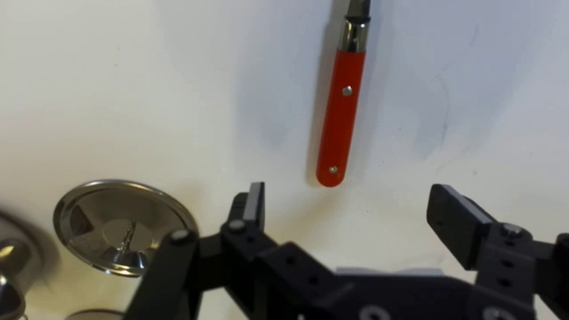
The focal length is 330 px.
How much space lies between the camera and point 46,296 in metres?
0.296

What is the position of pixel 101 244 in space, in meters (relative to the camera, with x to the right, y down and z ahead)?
(-0.144, 0.065, 0.254)

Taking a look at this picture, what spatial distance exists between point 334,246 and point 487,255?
170 millimetres

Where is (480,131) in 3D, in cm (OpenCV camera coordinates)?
(12.2, -1.9, 20.4)

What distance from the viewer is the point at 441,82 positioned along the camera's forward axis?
186 millimetres

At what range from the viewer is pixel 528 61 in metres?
0.180

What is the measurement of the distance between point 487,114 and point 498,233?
10.6cm

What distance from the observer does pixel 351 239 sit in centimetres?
25.7

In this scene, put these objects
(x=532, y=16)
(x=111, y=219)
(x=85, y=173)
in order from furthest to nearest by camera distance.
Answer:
(x=111, y=219)
(x=85, y=173)
(x=532, y=16)

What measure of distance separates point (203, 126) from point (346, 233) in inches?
5.34

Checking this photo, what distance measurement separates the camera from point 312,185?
0.227 meters

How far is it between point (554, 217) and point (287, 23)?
0.246 metres

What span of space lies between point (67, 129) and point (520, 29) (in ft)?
0.857

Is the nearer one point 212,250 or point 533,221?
point 212,250

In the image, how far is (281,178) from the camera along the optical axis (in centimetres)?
22.3

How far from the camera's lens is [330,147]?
198 millimetres

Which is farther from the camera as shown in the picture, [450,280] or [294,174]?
[294,174]

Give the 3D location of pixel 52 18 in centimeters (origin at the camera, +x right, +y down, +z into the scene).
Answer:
(-11.6, -7.1, 16.2)

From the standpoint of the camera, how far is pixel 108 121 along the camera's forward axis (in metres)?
0.196

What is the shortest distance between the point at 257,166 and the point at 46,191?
149 millimetres

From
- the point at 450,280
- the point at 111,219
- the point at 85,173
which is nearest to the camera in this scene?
the point at 450,280

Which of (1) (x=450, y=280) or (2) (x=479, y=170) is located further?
(2) (x=479, y=170)

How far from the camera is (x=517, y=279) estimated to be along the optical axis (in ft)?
0.288
